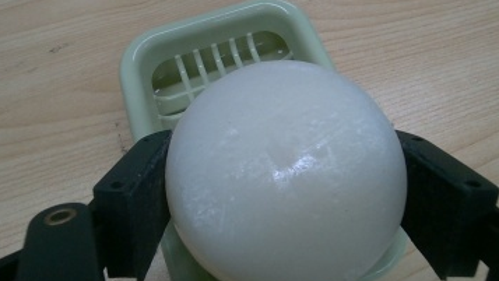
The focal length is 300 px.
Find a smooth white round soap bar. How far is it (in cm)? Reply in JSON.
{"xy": [285, 178], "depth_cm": 6.7}
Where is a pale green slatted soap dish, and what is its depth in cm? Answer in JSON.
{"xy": [185, 53], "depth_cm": 13.9}
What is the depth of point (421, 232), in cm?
7.9
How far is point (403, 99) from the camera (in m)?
0.156
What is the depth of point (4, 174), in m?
0.143
